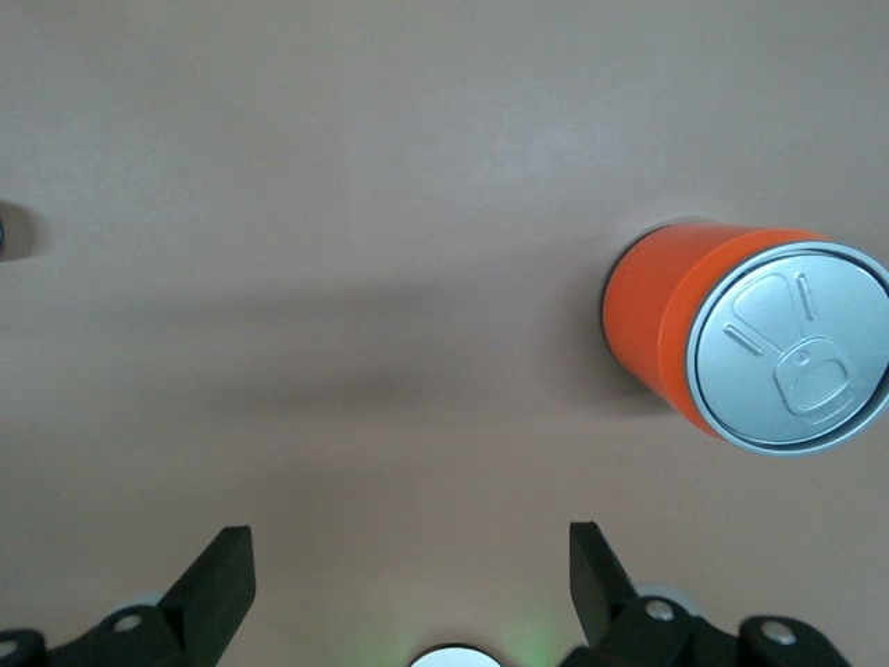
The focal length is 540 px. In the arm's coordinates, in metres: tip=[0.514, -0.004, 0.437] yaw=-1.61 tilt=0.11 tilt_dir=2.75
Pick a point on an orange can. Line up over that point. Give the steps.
Orange can: pixel (754, 327)
Going straight down, the gripper lands at: (448, 304)
Gap right in the picture ≈ 0.227 m
Gap up in the picture ≈ 0.015 m, ignoring height (the point only appears below the landing spot because of the viewpoint)
Picture right, in the arm's axes = (cos(yaw), sin(yaw)) = (cos(-1.61), sin(-1.61)) = (-0.039, -0.999)
Picture up, in the arm's axes = (-sin(yaw), cos(yaw)) = (0.999, -0.039)
Move = gap right * picture right + gap up * picture up = 0.227 * (-0.039, -0.999) + 0.015 * (0.999, -0.039) = (0.006, -0.227) m
Goal = tip + move = (0.514, -0.004) + (0.006, -0.227) = (0.520, -0.231) m
Length of the move = sqrt(0.006^2 + (-0.227)^2) = 0.227 m
Lined up before moving (within 0.02 m)? 0.227 >= 0.02, so no
